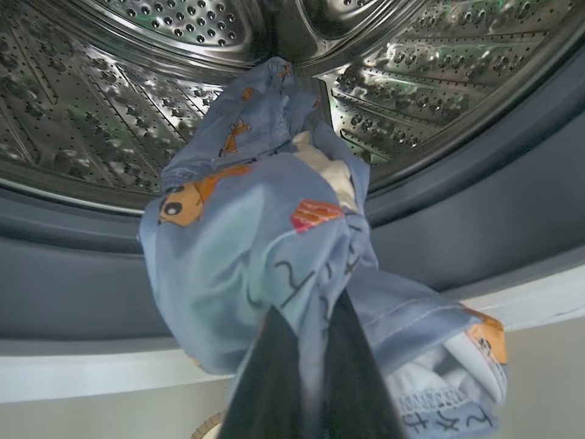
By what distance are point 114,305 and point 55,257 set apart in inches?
1.64

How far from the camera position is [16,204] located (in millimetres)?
180

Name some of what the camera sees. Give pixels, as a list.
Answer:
- grey-blue rubber ring (541,183)
- steel drum (85,91)

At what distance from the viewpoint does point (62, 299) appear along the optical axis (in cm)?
16.4

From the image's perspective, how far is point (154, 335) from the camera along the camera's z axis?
18.0cm

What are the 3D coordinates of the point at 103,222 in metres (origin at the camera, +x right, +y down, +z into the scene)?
(-0.126, 0.002, 0.208)

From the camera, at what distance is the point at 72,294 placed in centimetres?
16.9

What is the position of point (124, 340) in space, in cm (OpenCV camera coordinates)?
(-9.2, 6.7, 17.0)

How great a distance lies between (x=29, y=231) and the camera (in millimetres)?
174

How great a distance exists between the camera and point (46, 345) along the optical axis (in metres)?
0.15

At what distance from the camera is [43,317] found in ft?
0.51

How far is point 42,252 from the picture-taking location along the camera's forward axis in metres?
0.17
